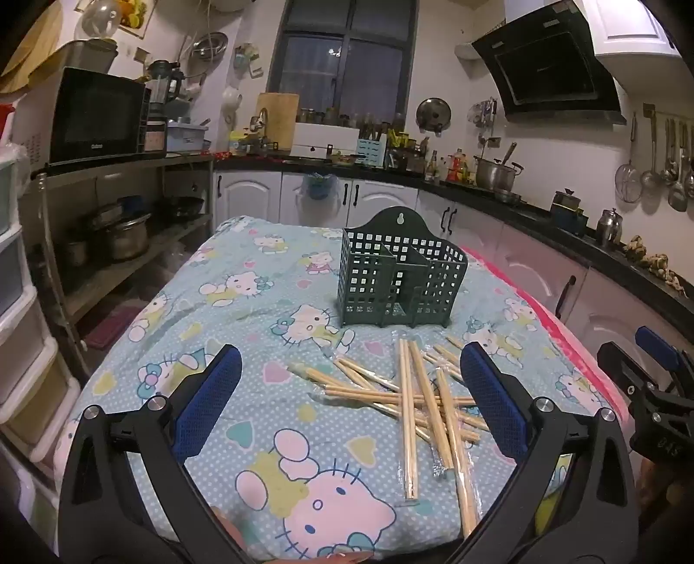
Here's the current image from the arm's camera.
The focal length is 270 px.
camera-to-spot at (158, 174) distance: 125.1 cm.
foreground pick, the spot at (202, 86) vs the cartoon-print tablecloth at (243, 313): The cartoon-print tablecloth at (243, 313).
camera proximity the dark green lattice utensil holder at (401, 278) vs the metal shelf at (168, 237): The dark green lattice utensil holder.
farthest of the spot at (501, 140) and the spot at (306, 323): The spot at (501, 140).
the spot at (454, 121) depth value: 183.3 cm.
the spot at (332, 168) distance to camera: 144.3 cm.
